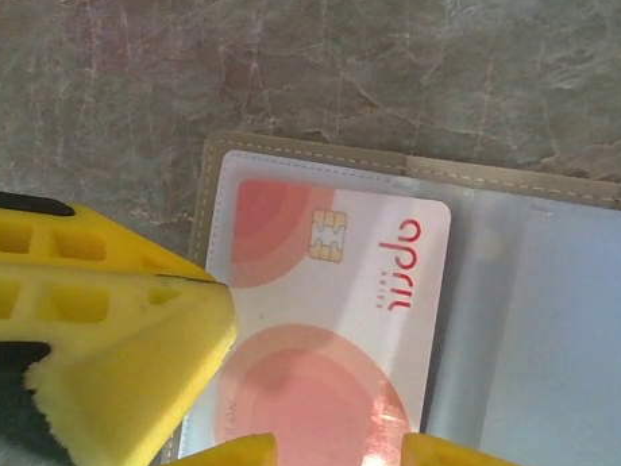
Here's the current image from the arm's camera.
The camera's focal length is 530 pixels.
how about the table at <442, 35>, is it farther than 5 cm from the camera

Yes.

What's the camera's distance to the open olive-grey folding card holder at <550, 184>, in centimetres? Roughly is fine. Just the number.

10

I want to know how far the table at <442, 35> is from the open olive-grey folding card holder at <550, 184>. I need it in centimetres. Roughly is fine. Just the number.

4

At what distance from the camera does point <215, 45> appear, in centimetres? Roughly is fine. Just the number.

16

